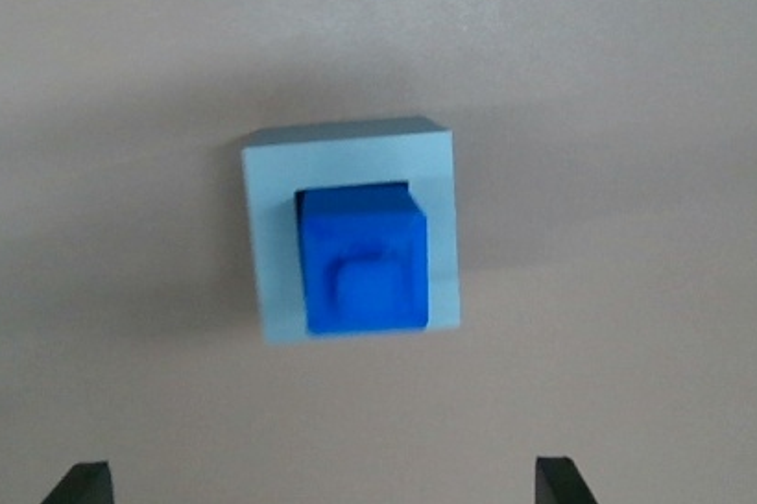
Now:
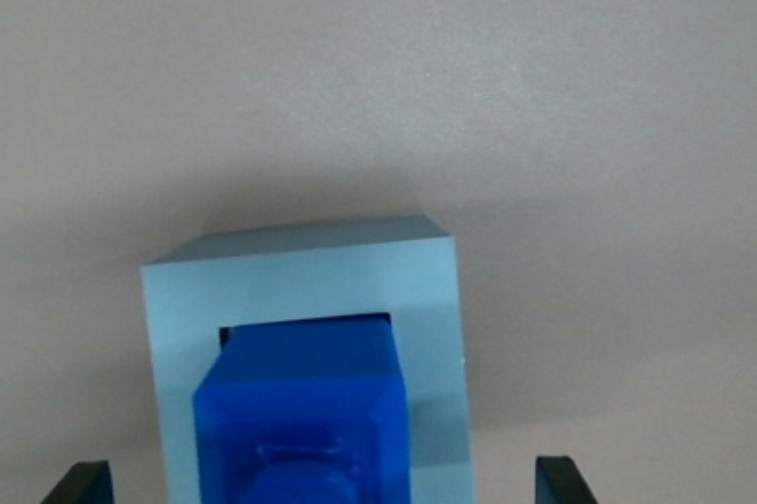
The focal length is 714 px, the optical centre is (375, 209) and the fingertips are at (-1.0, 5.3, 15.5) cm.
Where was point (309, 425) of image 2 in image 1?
[372, 240]
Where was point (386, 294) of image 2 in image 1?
[406, 169]
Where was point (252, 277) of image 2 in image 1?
[317, 157]
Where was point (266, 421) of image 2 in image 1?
[345, 240]
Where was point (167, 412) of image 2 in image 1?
[259, 248]
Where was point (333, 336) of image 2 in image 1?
[375, 195]
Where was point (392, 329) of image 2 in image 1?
[410, 192]
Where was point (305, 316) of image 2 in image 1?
[353, 183]
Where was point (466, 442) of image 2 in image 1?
[456, 269]
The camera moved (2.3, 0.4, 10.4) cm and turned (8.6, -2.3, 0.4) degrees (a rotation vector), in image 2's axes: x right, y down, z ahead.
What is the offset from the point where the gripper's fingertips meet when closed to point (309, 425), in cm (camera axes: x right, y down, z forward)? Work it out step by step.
Match in image 1: (372, 240)
Lens distortion: small
Without the rotation = (372, 240) rotated by (-8.6, 2.3, -0.4) degrees = (402, 349)
Disparity in x = 402 - 309 = 93 px
Pixels from centre = 402 - 375 = 27 px
Depth = (focal length × move right - pixels from centre × move ahead) / disparity = (714 × 2.3 - 27 × 10.4) / 93 = (1642.2 - 280.8) / 93 = 1361.4 / 93 = 14.6 cm
Right of the camera = (x - centre x) × depth / focal length = (309 - 375) × 14.6 / 714 = -1.3 cm
Down from the camera = (y - centre y) × depth / focal length = (425 - 209) × 14.6 / 714 = 4.4 cm
Offset = (right, down, depth) - fingertips = (-1.3, 4.4, 14.6) - (-1.0, 5.3, 15.5) = (-0.3, -0.9, -0.9) cm
Would closing now pinch that exact spot? maybe
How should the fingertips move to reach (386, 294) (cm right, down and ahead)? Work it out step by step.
Match in image 1: (406, 169)
Lens distortion: small
Without the rotation = (406, 169) rotated by (-8.6, 2.3, -0.4) degrees = (435, 276)
Disparity in x = 435 - 386 = 49 px
Pixels from centre = 435 - 375 = 60 px
Depth = (focal length × move right - pixels from centre × move ahead) / disparity = (714 × 2.3 - 60 × 10.4) / 49 = (1642.2 - 624) / 49 = 1018.2 / 49 = 20.8 cm
Right of the camera = (x - centre x) × depth / focal length = (386 - 375) × 20.8 / 714 = 0.3 cm
Down from the camera = (y - centre y) × depth / focal length = (294 - 209) × 20.8 / 714 = 2.5 cm
Offset = (right, down, depth) - fingertips = (0.3, 2.5, 20.8) - (-1.0, 5.3, 15.5) = (1.3, -2.8, 5.3) cm
Would closing now pinch that exact spot? no
